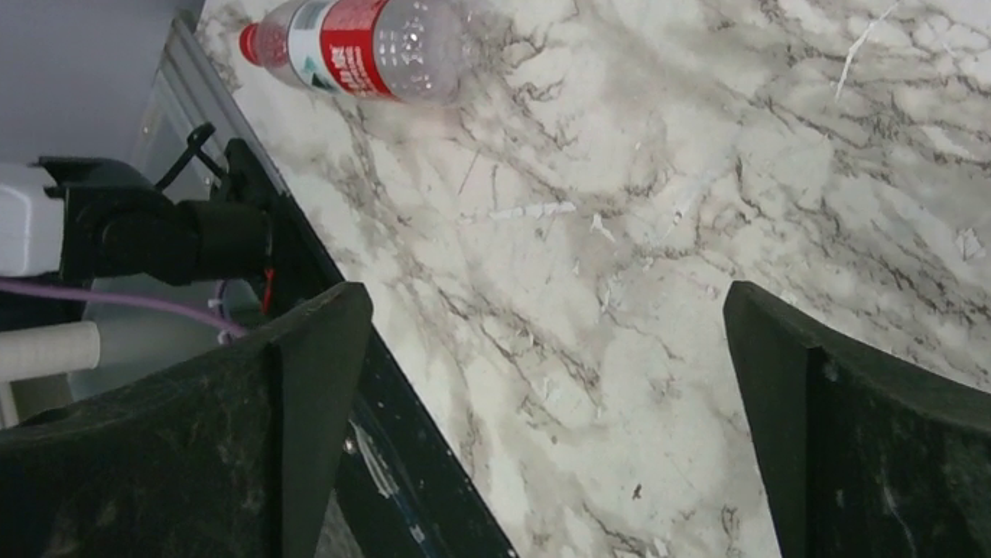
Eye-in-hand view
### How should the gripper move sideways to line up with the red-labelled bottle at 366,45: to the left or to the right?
left

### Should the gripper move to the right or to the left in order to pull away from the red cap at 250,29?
right

